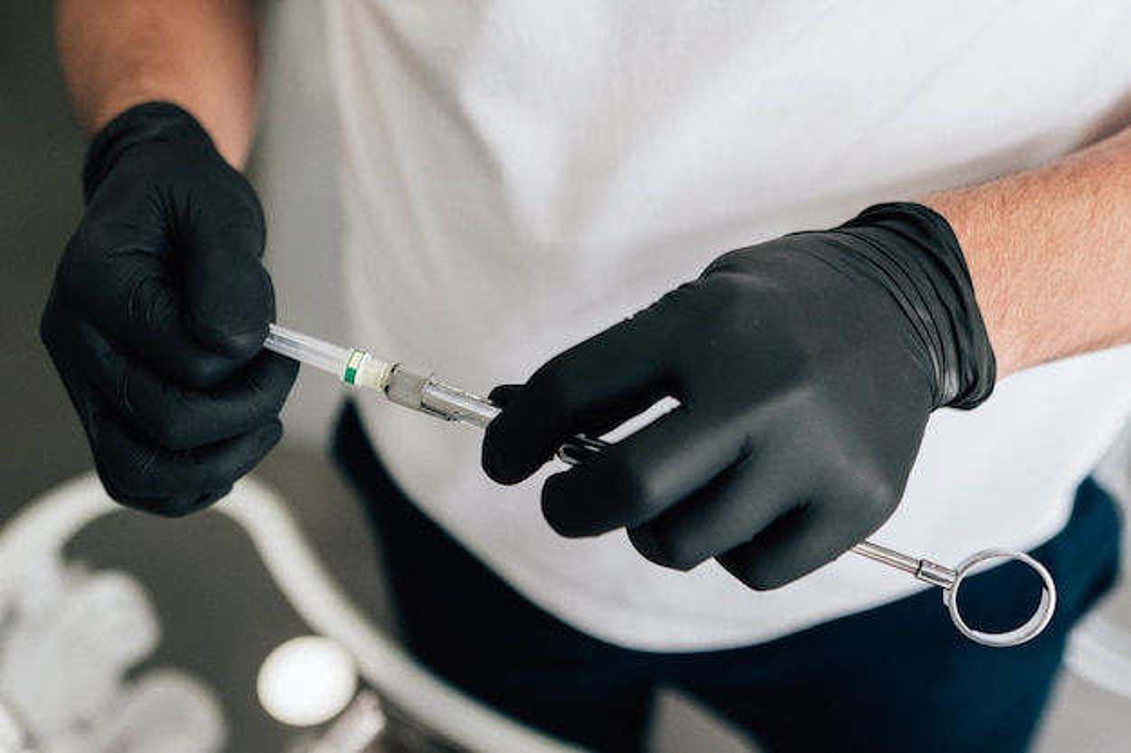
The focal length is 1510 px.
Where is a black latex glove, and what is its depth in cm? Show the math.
Location: (763, 399)
Opposite edges: (542, 501), (972, 298)
Size in the image = √((972 − 542)² + (501 − 298)²) = 476 px
Physical size ≈ 13.0 cm
Distance from the camera = focal length × physical size / size in the image = 1510 × 13.0 / 476 = 41.2 cm
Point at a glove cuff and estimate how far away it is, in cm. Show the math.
Location: (936, 298)
Opposite edges: (895, 203), (981, 401)
Size in the image = √((981 − 895)² + (401 − 203)²) = 216 px
Physical size ≈ 6.3 cm
Distance from the camera = focal length × physical size / size in the image = 1510 × 6.3 / 216 = 44.0 cm
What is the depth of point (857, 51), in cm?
46.6
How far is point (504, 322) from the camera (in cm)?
54.5
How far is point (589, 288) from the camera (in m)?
0.525
